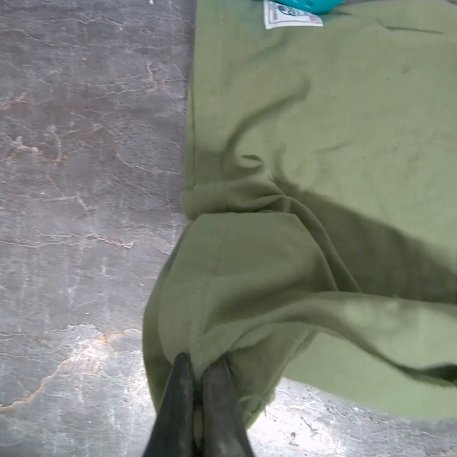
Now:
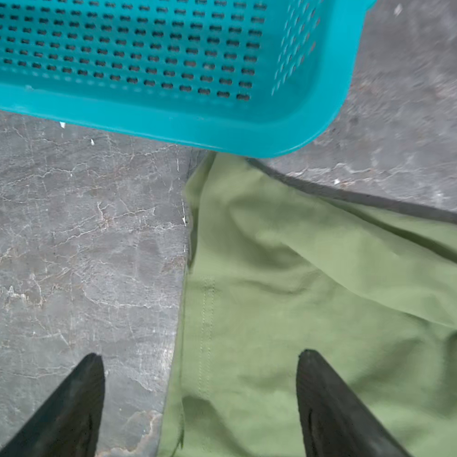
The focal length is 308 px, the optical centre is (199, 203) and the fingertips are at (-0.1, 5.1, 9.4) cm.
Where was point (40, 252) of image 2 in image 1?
[67, 103]
